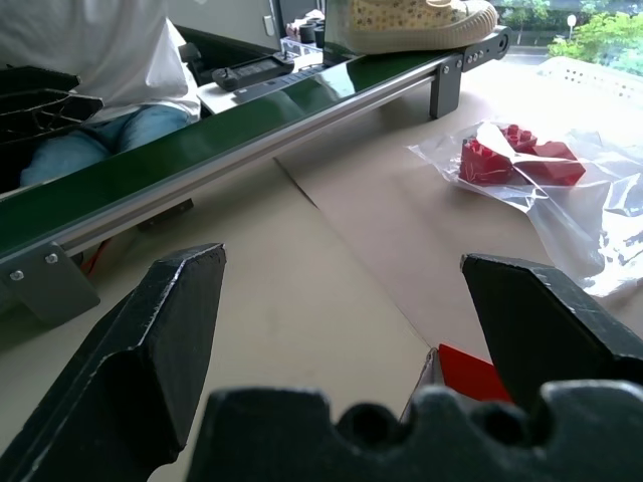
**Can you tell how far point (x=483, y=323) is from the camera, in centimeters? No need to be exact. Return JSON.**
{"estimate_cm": 9}

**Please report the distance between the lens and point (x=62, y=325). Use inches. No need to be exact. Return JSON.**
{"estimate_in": 12}

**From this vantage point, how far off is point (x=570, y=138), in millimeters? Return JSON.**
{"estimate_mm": 347}

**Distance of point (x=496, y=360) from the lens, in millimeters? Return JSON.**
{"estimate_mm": 87}

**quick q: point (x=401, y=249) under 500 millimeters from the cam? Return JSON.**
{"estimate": true}

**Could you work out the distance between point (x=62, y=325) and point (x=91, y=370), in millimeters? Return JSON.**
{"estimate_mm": 295}

